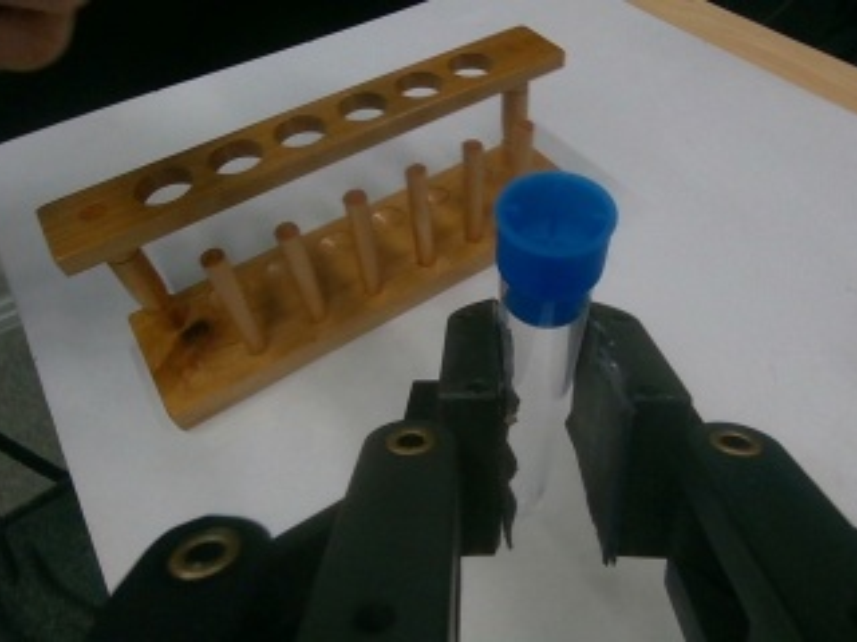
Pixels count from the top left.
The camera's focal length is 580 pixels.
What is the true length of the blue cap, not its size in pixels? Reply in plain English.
Roughly 1.8 centimeters.
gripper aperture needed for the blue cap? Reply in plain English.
I'd put it at 1.1 centimeters.
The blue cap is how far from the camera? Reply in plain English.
Its depth is about 6.3 centimeters.
